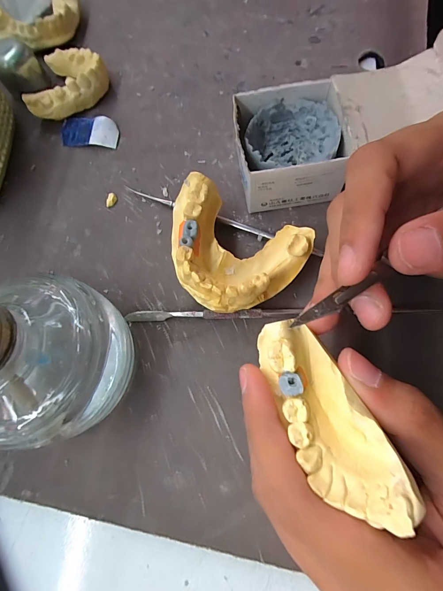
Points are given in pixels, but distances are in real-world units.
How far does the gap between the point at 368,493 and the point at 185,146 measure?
20.4 cm

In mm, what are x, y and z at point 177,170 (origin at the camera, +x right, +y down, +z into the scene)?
(-29, -81, 199)

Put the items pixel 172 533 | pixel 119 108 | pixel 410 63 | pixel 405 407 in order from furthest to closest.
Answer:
1. pixel 119 108
2. pixel 410 63
3. pixel 172 533
4. pixel 405 407

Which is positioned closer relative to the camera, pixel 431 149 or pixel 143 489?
pixel 431 149

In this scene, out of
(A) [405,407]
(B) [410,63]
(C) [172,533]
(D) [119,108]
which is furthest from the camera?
(D) [119,108]

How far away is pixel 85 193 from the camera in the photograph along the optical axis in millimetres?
198

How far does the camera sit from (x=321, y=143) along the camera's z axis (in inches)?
6.80

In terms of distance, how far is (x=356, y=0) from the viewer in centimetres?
23.0

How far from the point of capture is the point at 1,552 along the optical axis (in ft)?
0.469

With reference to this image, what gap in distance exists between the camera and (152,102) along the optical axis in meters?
0.219

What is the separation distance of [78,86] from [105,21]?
9.2 centimetres

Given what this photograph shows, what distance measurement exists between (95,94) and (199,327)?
178 mm

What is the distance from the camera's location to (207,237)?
161mm

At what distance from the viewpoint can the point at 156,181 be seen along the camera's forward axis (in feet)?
0.648

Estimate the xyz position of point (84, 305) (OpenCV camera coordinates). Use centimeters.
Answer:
(-6.0, 0.4, 13.5)

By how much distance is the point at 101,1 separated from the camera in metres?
0.252

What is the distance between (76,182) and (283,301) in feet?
0.505

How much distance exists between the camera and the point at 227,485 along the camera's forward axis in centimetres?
14.1

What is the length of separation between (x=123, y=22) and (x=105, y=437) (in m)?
0.301

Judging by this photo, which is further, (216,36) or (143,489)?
(216,36)

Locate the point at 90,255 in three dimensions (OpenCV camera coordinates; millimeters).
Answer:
(-79, -24, 185)

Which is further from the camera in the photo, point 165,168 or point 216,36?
point 216,36

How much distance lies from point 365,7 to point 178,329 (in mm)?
274
